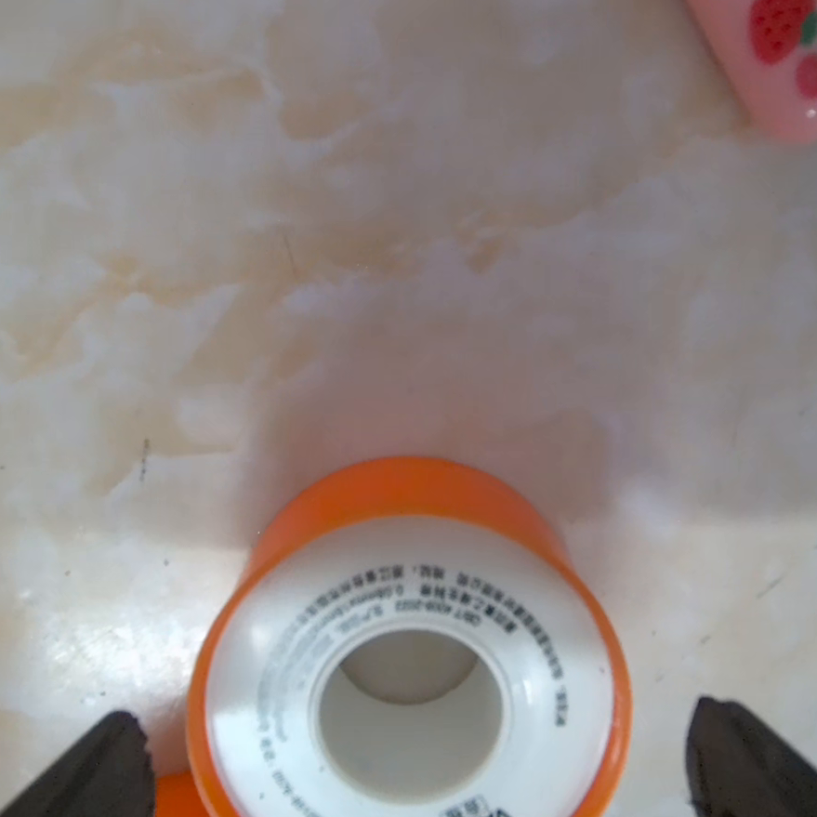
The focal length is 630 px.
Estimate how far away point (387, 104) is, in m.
0.107
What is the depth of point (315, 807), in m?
0.108
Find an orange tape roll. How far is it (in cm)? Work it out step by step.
Location: (495, 718)
Endpoints: (231, 599), (609, 801)
Size in pixels = sqrt((609 - 231)^2 + (801 - 599)^2) = 429 px
Real size: about 7.1 cm
Distance from the camera = focal length * real size / size in pixels = 630 * 7.1 / 429 = 10.4 cm
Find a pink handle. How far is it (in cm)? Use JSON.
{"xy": [781, 44], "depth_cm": 9.5}
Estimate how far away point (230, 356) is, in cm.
11.5
